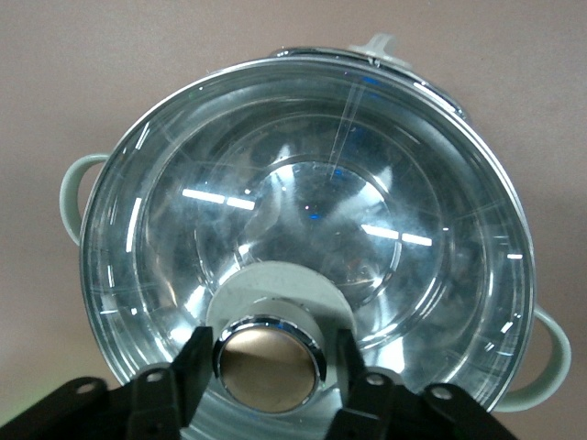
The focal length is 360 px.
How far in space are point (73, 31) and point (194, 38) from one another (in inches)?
4.47

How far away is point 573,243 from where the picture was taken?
0.936ft

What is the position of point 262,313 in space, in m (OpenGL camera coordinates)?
(-0.013, -0.035, -0.139)

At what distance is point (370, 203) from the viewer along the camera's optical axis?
0.26 m

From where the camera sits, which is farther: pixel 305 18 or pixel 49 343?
pixel 49 343

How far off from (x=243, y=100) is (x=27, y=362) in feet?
1.50

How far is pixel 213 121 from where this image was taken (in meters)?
0.19

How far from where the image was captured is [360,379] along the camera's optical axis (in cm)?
11.5

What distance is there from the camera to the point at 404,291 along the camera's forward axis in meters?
0.26

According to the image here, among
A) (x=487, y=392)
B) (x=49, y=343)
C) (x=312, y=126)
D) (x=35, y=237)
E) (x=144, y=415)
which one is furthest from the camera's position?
(x=49, y=343)

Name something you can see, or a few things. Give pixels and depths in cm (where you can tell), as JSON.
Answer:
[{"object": "lid knob", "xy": [268, 348], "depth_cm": 13.5}, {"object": "glass lid", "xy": [303, 229]}]

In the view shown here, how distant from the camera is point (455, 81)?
0.27 m

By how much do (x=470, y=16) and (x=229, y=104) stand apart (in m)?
0.20

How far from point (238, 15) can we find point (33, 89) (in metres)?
0.21

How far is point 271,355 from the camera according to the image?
135 mm

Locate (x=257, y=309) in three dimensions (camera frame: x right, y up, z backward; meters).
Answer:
(-0.016, -0.034, -0.142)

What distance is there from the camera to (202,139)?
203 mm

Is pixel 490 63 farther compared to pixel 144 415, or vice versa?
pixel 490 63
